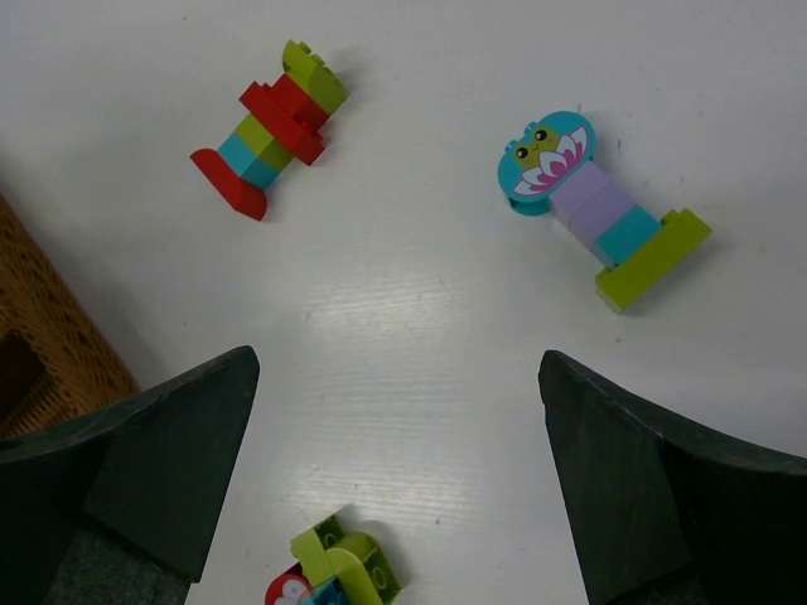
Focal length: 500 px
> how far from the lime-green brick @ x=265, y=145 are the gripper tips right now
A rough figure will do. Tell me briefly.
Roughly 0.26 m.
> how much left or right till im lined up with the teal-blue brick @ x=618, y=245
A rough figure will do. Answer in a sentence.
I'd say 0.12 m to the right.
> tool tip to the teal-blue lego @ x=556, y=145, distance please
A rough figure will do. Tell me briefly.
0.20 m.
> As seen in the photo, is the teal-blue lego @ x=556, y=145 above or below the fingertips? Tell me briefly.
In the photo, the teal-blue lego @ x=556, y=145 is above the fingertips.
